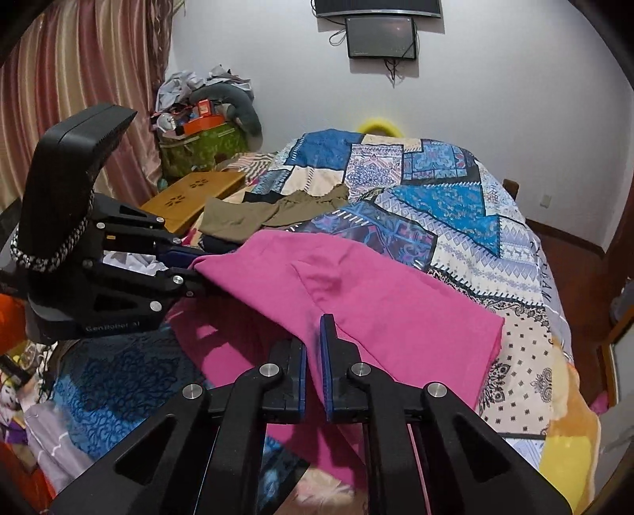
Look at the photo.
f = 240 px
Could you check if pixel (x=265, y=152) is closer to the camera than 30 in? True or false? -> False.
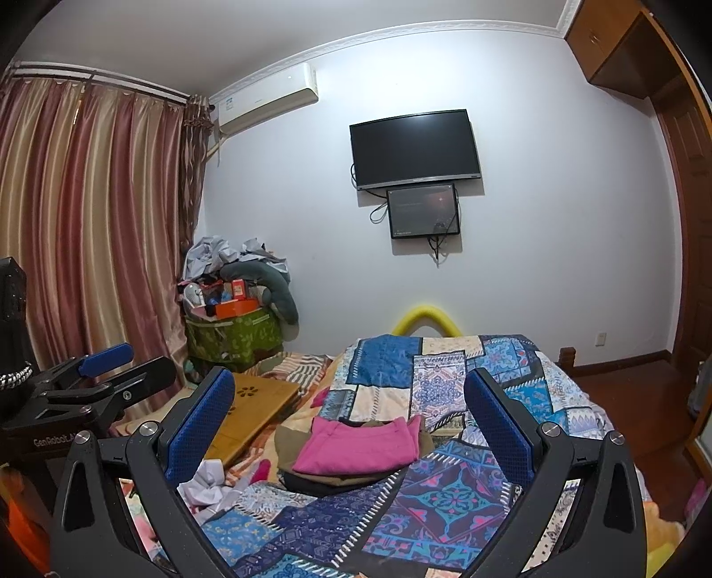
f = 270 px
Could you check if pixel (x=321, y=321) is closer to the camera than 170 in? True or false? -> True.
